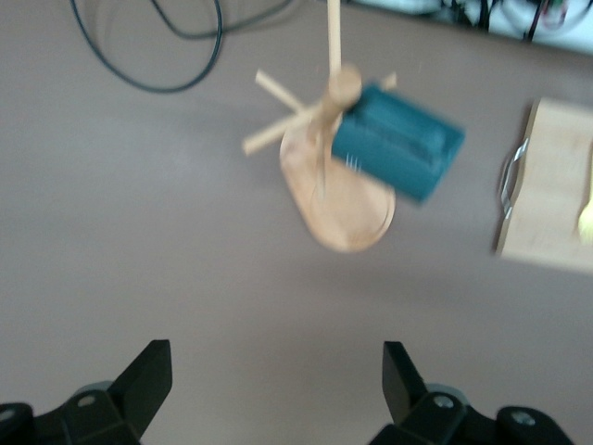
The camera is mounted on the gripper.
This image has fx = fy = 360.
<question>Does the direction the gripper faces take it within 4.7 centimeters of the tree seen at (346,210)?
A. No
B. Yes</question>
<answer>A</answer>
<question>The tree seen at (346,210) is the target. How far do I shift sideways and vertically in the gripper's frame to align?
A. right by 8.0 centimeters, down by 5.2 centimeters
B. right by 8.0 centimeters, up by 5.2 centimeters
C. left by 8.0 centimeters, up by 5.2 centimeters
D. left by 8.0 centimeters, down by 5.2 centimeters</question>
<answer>B</answer>
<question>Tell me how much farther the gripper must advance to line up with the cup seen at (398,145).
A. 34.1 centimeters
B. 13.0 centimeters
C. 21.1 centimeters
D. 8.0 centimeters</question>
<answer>B</answer>
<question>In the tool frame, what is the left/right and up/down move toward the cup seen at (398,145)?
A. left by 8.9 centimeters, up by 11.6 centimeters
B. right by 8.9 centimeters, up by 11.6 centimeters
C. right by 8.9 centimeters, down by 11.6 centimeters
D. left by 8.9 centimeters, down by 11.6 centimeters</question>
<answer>B</answer>
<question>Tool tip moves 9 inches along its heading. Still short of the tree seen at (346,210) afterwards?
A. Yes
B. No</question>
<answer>A</answer>
